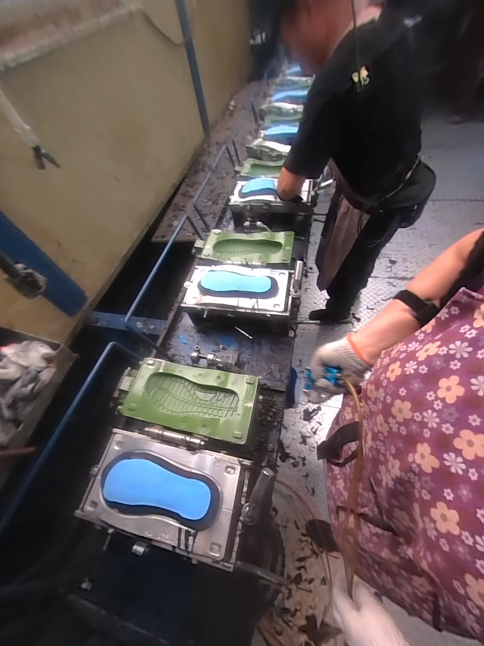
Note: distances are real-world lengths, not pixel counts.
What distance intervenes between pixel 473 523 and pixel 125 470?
62.1cm

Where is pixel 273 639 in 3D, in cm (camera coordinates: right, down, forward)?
(12.5, 125.7, 97.2)

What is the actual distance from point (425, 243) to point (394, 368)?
249.9cm

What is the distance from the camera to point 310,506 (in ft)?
3.886

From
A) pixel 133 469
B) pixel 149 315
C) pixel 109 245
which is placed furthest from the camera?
pixel 149 315

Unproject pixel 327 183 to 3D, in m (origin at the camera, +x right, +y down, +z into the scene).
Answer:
(0.387, -0.635, 1.111)

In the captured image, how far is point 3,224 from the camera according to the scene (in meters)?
0.919

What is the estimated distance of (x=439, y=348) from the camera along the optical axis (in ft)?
0.726

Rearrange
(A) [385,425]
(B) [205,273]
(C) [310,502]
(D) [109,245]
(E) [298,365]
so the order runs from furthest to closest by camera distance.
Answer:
(E) [298,365], (D) [109,245], (C) [310,502], (B) [205,273], (A) [385,425]

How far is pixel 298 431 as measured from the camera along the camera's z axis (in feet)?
4.479

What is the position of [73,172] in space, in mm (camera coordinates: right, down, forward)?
(-808, -721, 1171)

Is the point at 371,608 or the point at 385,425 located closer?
the point at 385,425

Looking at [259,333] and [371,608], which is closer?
[371,608]

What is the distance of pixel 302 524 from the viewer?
1.151 metres

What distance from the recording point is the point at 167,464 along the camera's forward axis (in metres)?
0.572

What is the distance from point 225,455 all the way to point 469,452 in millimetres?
495

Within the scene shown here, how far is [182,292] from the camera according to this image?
3.844 feet

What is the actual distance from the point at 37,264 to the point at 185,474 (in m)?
1.066

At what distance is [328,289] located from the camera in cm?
137.7

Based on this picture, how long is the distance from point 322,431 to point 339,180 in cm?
123.3

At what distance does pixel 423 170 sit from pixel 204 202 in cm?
141.6

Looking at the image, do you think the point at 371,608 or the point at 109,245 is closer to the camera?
the point at 371,608

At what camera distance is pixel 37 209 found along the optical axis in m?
1.024
